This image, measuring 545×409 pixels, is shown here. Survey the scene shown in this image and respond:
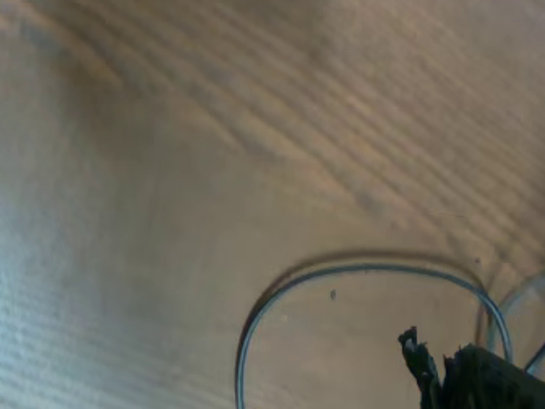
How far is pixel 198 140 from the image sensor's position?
295 mm

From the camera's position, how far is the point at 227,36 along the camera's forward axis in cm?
29.7

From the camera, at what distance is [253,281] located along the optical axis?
0.32 m

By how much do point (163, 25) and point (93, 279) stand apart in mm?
144

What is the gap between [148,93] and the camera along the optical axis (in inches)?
11.04

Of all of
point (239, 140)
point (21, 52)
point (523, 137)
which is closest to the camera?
point (21, 52)

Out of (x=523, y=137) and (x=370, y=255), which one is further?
(x=523, y=137)

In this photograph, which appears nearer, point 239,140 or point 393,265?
point 239,140

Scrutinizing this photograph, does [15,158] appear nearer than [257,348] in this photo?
Yes

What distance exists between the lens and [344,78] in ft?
1.09

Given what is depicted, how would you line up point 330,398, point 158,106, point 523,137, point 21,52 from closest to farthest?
point 21,52, point 158,106, point 330,398, point 523,137

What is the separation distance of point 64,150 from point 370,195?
191 mm

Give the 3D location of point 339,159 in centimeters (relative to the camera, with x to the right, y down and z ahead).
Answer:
(4.1, -2.8, 33.5)

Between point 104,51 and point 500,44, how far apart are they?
0.890 feet

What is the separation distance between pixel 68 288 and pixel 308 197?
0.15 metres

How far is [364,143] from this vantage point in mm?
341

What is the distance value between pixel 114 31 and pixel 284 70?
10.1 centimetres

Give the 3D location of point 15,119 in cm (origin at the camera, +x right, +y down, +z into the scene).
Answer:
(-13.0, -4.3, 25.3)

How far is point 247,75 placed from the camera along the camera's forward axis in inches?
11.96

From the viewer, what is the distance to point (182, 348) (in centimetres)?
30.3

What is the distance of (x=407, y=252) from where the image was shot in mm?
363

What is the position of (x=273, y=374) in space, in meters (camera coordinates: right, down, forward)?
(0.000, 0.105, 0.329)

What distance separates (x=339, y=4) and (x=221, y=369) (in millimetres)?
232
